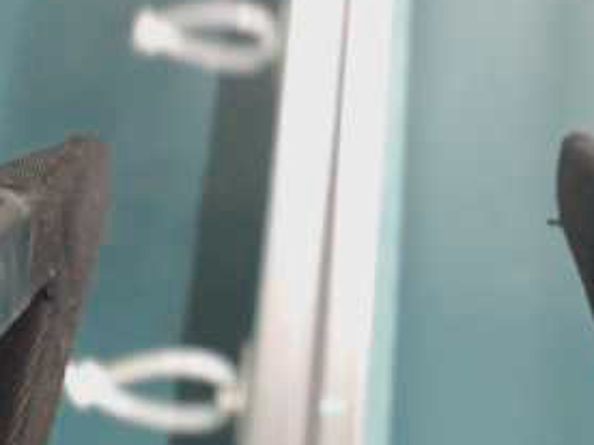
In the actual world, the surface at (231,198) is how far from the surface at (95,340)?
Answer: 6.1 centimeters.
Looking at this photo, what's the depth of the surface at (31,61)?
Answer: 45.2 centimeters.
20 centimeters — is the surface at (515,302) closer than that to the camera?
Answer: No.
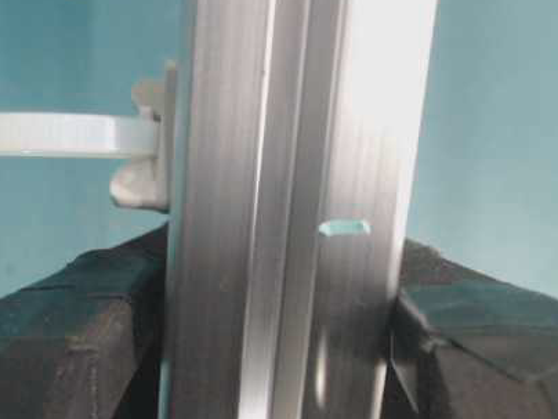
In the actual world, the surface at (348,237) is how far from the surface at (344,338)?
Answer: 1.3 centimeters.
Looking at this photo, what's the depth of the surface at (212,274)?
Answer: 11.1 centimeters.
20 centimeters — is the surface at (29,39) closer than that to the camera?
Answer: No.
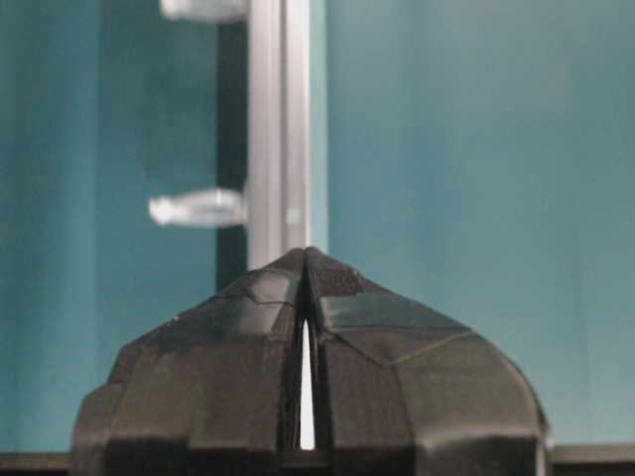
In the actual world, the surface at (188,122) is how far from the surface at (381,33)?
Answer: 12.1 centimeters.
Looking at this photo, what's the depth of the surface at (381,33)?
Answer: 35.9 centimeters.
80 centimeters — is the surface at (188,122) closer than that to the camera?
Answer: Yes.
